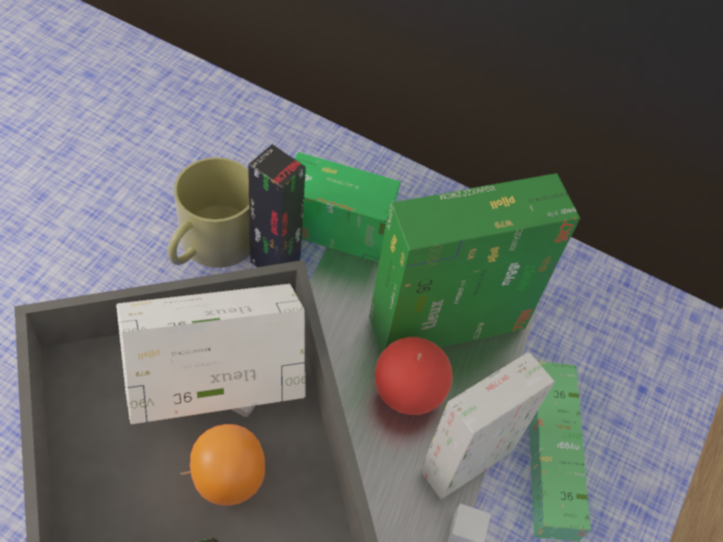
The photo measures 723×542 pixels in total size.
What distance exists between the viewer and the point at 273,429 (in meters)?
0.924

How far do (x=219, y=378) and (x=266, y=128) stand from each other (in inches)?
16.36

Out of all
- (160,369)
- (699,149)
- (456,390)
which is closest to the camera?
(160,369)

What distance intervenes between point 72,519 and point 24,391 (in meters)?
0.132

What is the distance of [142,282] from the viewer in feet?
3.330

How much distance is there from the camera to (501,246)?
33.37 inches

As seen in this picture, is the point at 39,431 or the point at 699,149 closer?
the point at 39,431

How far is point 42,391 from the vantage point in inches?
35.95

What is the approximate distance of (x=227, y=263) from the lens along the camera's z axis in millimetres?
1030

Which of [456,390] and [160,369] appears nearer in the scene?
[160,369]

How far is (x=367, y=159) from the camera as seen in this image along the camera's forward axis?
45.19 inches

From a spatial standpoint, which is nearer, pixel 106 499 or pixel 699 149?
pixel 106 499

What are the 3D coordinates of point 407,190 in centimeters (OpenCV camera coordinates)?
(5.8, -10.3, 112.6)

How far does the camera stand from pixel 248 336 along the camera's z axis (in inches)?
33.71

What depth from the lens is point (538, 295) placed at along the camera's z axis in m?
0.960

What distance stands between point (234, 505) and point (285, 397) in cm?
11.6

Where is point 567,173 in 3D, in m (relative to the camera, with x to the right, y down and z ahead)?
(0.297, -0.140, 1.280)

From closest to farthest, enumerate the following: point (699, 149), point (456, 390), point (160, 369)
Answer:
point (160, 369) → point (456, 390) → point (699, 149)

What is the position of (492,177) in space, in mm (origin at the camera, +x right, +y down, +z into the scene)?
(201, -144, 1364)

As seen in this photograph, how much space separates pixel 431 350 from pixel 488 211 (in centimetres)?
16.5

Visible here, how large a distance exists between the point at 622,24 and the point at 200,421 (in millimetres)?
672

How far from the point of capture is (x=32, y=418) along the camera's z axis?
832 millimetres

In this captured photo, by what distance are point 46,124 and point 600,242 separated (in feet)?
2.657
